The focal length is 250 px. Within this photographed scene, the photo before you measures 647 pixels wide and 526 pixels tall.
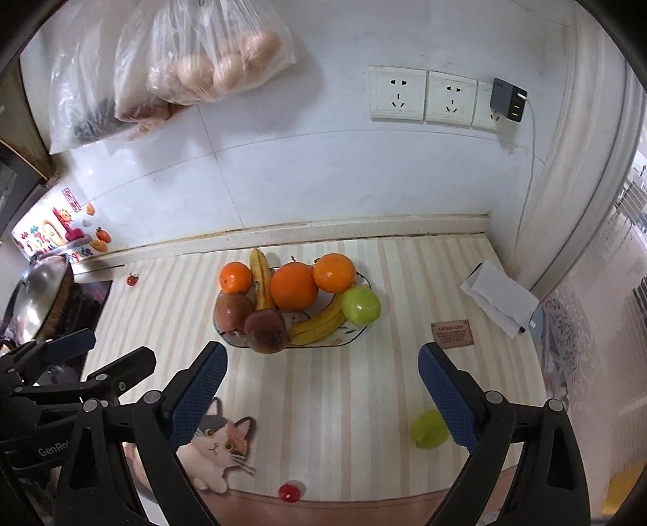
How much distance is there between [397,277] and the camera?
45.4cm

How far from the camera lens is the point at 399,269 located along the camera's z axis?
1.519 ft

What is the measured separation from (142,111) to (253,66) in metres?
0.154

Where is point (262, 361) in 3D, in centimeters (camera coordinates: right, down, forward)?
(-9.4, 13.9, 38.3)

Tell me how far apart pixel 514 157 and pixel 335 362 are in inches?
20.43

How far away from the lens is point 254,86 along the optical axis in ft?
0.834

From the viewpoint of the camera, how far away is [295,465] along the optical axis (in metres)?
0.278

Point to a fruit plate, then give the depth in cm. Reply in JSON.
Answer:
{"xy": [351, 337], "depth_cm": 37.7}

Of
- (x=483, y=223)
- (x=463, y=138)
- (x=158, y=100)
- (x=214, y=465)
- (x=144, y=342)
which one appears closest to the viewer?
(x=158, y=100)

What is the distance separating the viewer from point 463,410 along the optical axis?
0.219 ft

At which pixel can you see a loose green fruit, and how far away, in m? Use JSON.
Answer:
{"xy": [429, 428], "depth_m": 0.260}

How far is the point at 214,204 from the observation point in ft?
1.517

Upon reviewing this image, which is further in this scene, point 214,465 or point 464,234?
point 464,234

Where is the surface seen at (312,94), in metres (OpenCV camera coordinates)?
(-0.012, -0.266, 0.298)

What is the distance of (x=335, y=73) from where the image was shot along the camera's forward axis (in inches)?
10.60

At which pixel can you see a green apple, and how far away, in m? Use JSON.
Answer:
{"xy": [361, 305], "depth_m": 0.345}

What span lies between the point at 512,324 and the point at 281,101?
541 millimetres

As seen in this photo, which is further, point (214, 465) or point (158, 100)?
point (214, 465)

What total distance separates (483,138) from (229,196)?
0.494 metres

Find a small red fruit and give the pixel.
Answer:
(290, 491)

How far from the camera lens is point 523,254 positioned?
0.403 m
